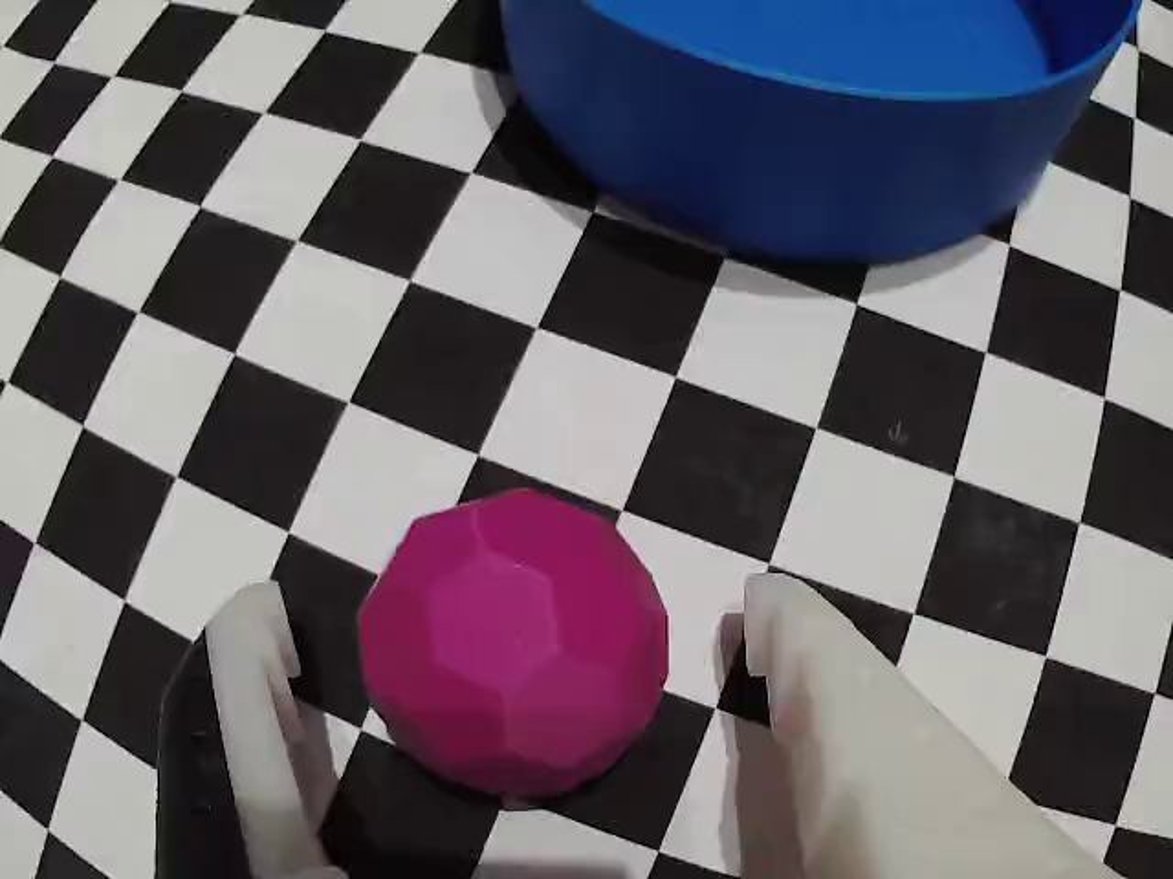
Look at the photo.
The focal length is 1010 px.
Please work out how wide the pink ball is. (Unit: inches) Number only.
1.2

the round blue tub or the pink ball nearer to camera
pink ball

